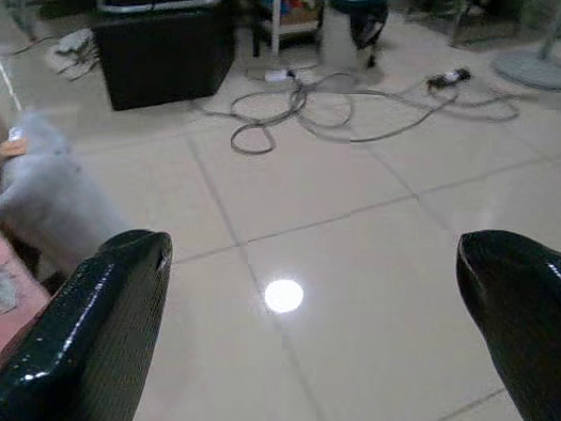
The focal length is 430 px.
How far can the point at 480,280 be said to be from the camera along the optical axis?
91mm

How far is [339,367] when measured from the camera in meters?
0.859

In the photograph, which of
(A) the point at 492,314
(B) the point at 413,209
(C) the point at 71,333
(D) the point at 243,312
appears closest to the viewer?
(C) the point at 71,333

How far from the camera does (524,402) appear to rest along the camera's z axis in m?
0.078

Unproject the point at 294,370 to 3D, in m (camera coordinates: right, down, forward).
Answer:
(0.027, 0.312, 0.851)

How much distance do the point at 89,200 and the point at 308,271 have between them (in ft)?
1.639

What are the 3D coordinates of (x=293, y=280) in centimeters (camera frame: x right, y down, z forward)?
(2.9, 16.2, 100.6)

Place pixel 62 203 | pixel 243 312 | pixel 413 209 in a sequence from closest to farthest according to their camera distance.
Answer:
1. pixel 62 203
2. pixel 243 312
3. pixel 413 209

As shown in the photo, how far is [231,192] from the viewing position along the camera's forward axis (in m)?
1.229

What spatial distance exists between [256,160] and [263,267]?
0.427 meters

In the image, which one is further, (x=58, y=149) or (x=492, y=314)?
(x=58, y=149)

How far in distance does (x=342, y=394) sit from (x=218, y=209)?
0.573 metres

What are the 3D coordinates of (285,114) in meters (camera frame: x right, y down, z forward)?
(0.018, -0.339, 1.548)

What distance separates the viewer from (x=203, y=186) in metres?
1.247

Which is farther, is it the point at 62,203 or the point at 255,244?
the point at 255,244

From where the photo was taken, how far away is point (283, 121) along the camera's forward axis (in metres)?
1.518

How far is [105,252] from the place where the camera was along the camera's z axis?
0.082 metres

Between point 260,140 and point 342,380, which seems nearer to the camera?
point 342,380

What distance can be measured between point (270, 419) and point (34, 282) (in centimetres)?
47.0

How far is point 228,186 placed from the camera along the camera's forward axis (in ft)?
4.096

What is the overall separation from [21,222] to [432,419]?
788 mm

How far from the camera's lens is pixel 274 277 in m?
1.012

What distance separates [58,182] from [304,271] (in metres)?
0.551
